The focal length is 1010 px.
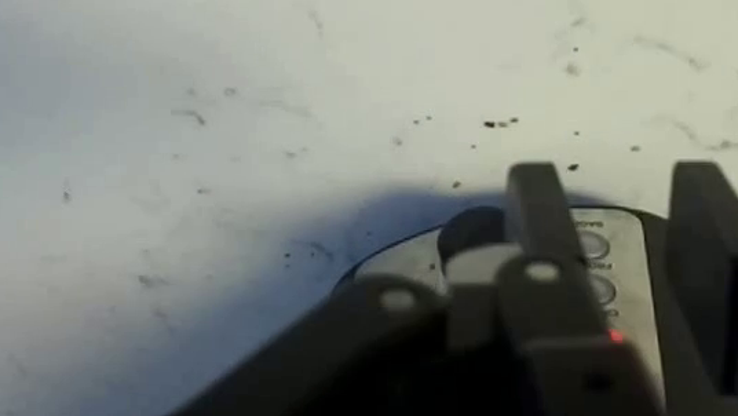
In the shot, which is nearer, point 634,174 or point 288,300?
point 634,174

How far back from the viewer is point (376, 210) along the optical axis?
1.191ft

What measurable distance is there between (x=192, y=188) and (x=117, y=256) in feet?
0.15

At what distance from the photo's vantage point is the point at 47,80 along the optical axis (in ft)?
1.12

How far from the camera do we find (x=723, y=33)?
0.31 m

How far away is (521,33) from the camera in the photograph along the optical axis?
31.5 centimetres

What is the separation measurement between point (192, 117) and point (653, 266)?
0.16 metres

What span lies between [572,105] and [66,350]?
0.750ft

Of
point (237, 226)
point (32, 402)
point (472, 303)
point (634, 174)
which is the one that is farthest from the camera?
point (32, 402)

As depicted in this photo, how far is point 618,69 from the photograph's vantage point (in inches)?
12.58

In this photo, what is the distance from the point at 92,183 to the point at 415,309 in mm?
272

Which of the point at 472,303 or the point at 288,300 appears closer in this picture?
the point at 472,303

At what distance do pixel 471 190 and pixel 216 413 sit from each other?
0.26m

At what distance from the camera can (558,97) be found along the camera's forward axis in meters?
0.33

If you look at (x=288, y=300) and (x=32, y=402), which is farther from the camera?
(x=32, y=402)

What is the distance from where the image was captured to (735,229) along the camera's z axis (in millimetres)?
138

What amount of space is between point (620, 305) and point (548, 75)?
78 mm

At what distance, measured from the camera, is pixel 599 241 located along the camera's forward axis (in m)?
0.32

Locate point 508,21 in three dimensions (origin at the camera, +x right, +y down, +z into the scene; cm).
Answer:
(4.4, -5.9, 31.2)

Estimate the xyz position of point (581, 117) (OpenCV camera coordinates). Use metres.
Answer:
(0.071, -0.030, 0.332)

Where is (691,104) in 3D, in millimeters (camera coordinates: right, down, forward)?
(106, -34, 325)

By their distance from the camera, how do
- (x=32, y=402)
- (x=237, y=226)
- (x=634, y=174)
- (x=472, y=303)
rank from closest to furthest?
(x=472, y=303) < (x=634, y=174) < (x=237, y=226) < (x=32, y=402)

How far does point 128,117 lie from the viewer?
1.144 feet
